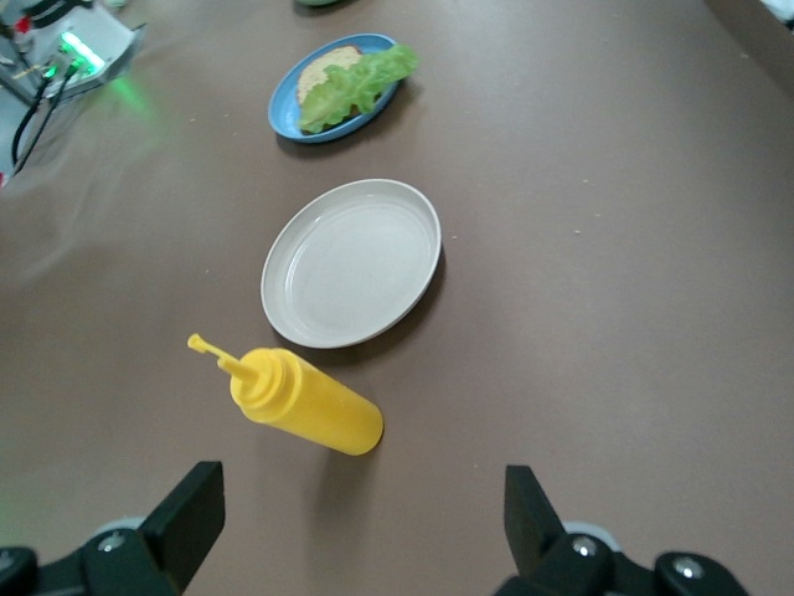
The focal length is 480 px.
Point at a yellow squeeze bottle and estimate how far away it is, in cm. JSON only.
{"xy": [277, 388], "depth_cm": 28.4}
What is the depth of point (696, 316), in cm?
36.0
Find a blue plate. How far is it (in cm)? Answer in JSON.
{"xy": [282, 111], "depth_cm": 67.1}
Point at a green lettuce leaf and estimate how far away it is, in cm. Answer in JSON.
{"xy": [356, 86], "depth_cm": 59.3}
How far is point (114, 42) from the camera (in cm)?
102.6
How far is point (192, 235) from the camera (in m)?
0.637
